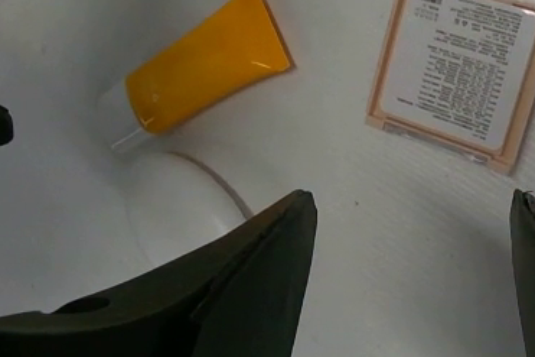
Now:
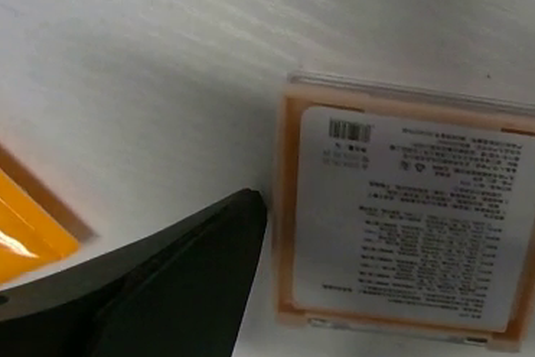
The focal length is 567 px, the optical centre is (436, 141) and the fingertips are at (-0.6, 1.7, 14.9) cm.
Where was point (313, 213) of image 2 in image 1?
[402, 47]
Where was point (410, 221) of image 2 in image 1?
[453, 59]
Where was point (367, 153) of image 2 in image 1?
[438, 11]
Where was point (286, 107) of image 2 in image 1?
out of view
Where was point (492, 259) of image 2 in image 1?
[497, 93]
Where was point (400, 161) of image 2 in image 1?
[454, 18]
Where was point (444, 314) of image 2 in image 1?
[464, 132]
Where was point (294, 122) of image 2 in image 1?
out of view
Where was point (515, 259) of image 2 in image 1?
[511, 98]
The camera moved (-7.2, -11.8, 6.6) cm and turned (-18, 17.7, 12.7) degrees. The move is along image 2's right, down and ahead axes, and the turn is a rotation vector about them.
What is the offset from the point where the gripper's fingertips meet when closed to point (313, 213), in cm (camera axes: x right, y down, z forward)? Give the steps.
Match in image 1: (402, 47)
Lens distortion: small
Corrected for the turn = (402, 47) rotated by (18, -17.7, -12.7) degrees = (155, -135)
Disparity in y = -135 - 213 = -348 px
Pixels from centre = -135 - 141 = -276 px
Depth = (focal length * move down - pixels from centre * move ahead) / disparity = (567 * (-11.8) - (-276) * 6.6) / (-348) = (-6690.6 - (-1821.6)) / (-348) = -4869 / (-348) = 14.0 cm
Right of the camera = (x - centre x) * depth / focal length = (313 - 436) * 14.0 / 567 = -3.0 cm
Down from the camera = (y - centre y) * depth / focal length = (213 - 141) * 14.0 / 567 = 1.8 cm
From the fingertips = (right, down, depth) - fingertips = (-3.0, 1.8, 14.0) - (-0.6, 1.7, 14.9) = (-2.4, 0.1, -0.9) cm
If I closed now, would that point be between the fingertips? maybe
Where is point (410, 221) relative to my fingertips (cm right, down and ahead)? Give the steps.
Match in image 1: (453, 59)
Lens distortion: small
Corrected for the turn = (453, 59) rotated by (18, -17.7, -12.7) degrees = (222, -128)
Disparity in y = -128 - 221 = -349 px
Pixels from centre = -128 - 141 = -269 px
Depth = (focal length * move down - pixels from centre * move ahead) / disparity = (567 * (-11.8) - (-269) * 6.6) / (-349) = (-6690.6 - (-1775.4)) / (-349) = -4915.2 / (-349) = 14.1 cm
Right of the camera = (x - centre x) * depth / focal length = (410 - 436) * 14.1 / 567 = -0.6 cm
Down from the camera = (y - centre y) * depth / focal length = (221 - 141) * 14.1 / 567 = 2.0 cm
From the fingertips = (right, down, depth) - fingertips = (-0.6, 2.0, 14.1) - (-0.6, 1.7, 14.9) = (0.0, 0.3, -0.8) cm
If I closed now, would that point be between the fingertips? yes
